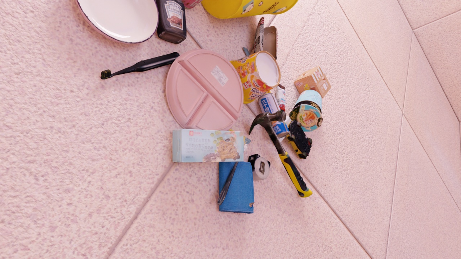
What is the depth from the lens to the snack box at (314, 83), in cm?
119.8
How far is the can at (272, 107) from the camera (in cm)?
99.0
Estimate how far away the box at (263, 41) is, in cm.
105.1
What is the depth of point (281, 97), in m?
1.070
